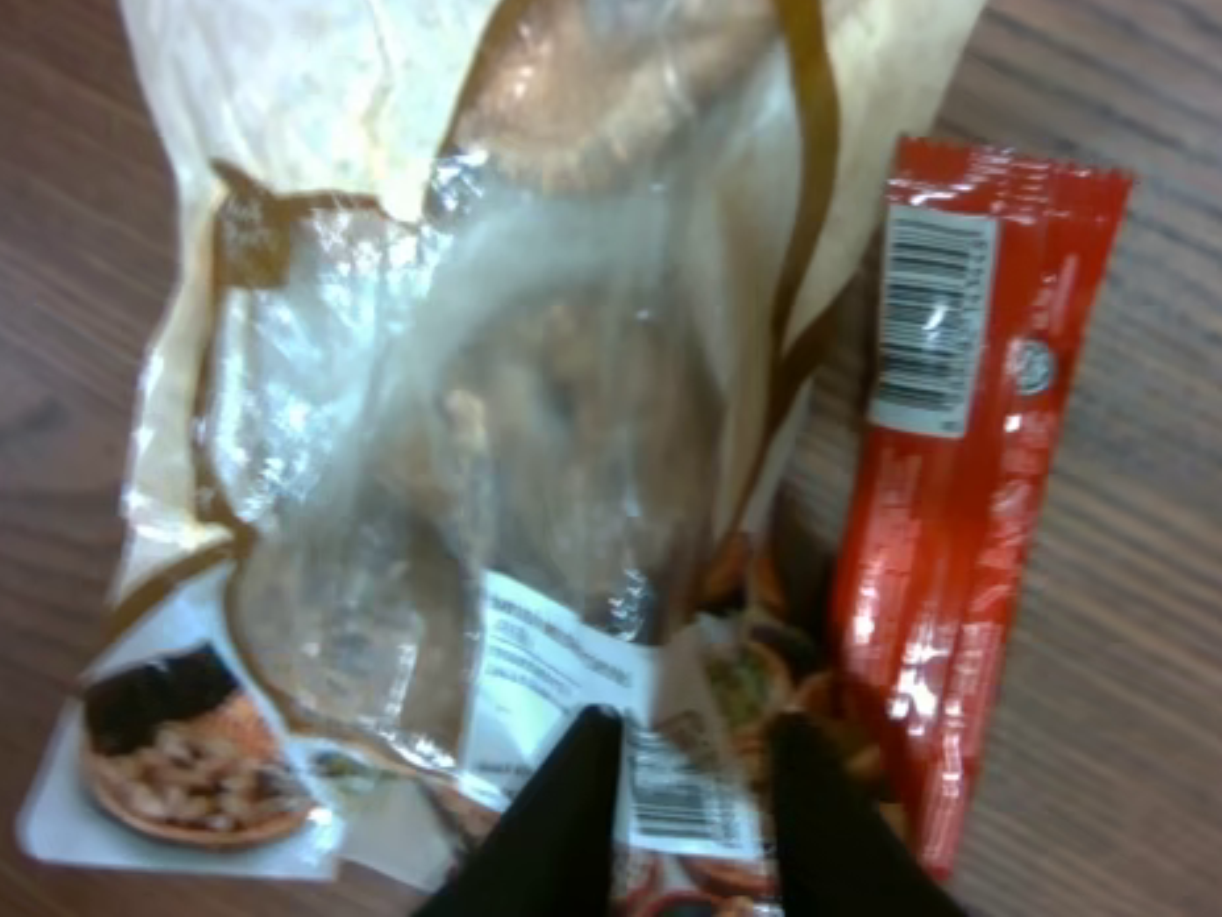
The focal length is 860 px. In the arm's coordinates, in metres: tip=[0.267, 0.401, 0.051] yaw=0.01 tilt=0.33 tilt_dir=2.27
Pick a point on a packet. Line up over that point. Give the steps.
Packet: pixel (1002, 217)
Going straight down, the gripper lands at: (748, 643)
Error right in the image ≈ 0.033 m
Error up in the image ≈ 0.061 m
Image right, in the arm's axes = (cos(yaw), sin(yaw)) = (cos(0.01), sin(0.01)) = (1.000, 0.010)
Image up, in the arm's axes = (-sin(yaw), cos(yaw)) = (-0.010, 1.000)
Move = error right * image right + error up * image up = 0.033 * (1.000, 0.010) + 0.061 * (-0.010, 1.000) = (0.032, 0.061) m
Goal = tip + move = (0.267, 0.401) + (0.032, 0.061) = (0.299, 0.462) m
Length of the move = sqrt(0.032^2 + 0.061^2) = 0.069 m
Lined up before the move (within 0.02 m)? 0.069 >= 0.02, so no
